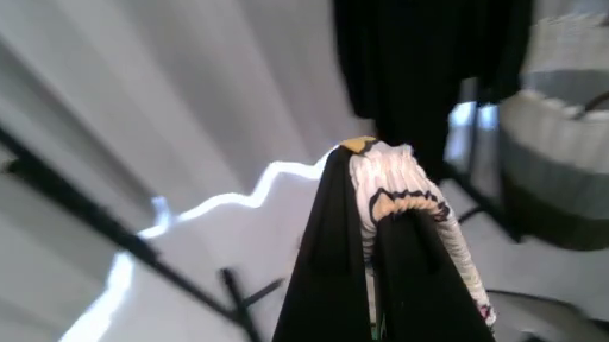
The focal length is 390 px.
1. Looking at this photo, what's the depth of the spot at x=253, y=29?
I'd estimate 0.924 m.
2. From where the camera stands, is the spot at x=309, y=168 or the spot at x=496, y=188 closer?
It's the spot at x=496, y=188.
3. Let me know the depth of the spot at x=126, y=304.
Roughly 1.122 m.
